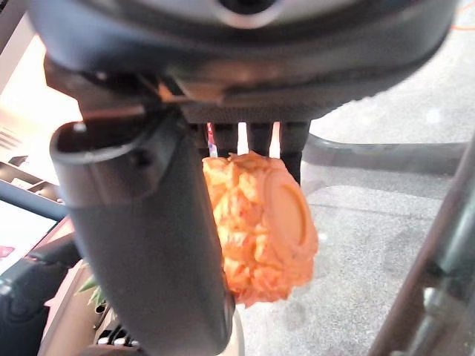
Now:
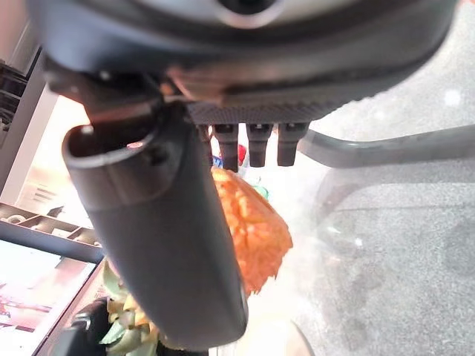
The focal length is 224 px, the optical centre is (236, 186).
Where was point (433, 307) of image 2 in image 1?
[364, 301]
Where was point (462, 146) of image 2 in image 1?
[421, 162]
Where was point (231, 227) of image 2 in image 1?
hidden
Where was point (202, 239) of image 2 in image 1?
on the gripper
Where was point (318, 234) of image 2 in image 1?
hidden
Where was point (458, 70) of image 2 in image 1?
[436, 90]
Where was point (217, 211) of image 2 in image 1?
on the gripper
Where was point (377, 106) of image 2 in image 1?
[358, 111]
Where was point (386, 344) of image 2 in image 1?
[319, 328]
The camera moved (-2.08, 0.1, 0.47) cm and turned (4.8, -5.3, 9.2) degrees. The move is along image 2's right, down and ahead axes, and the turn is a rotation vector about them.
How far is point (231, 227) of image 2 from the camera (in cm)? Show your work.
Same point in image 1: hidden, so can't triangulate
Estimated depth ≈ 11.0 cm
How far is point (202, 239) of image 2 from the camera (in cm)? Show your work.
Same point in image 1: it moves with the camera, so can't triangulate
Estimated depth ≈ 6.0 cm
